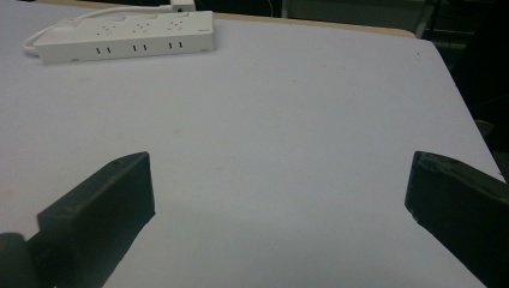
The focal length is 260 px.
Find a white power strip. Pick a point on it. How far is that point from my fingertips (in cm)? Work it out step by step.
Where the fingertips would meet: at (274, 159), depth ~ 11.2 cm
White power strip: at (83, 39), depth ~ 31.4 cm
Ahead = object depth - fingertip depth = 31.4 - 11.2 = 20.2 cm
Right of the fingertips ~ -21.6 cm
Down from the fingertips ~ -13.4 cm
Distance = sqrt(ahead**2 + right**2 + down**2) = sqrt(20.2**2 + (-21.6)**2 + (-13.4)**2) = 32.5 cm
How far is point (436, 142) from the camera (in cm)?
20.7
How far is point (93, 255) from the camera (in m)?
0.061
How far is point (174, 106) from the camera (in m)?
0.249
